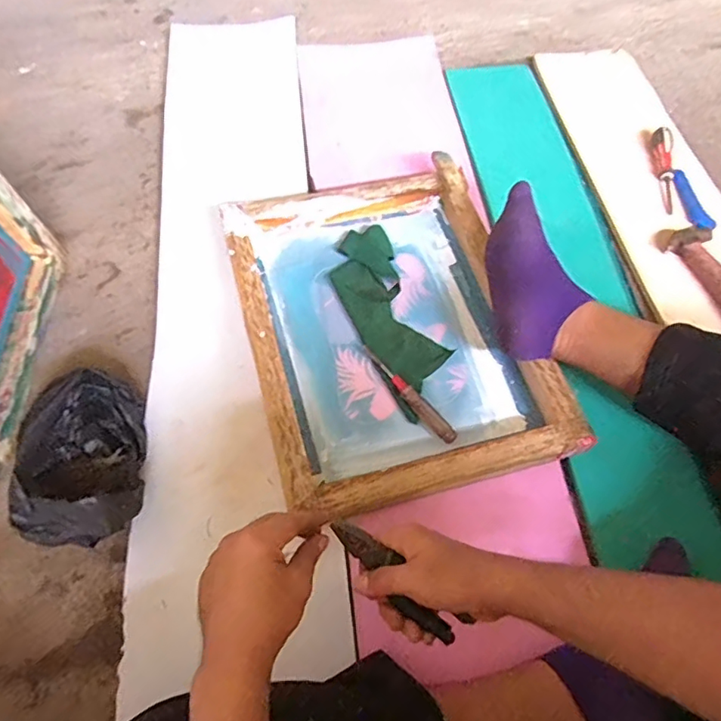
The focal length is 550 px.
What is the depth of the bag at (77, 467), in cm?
63.1
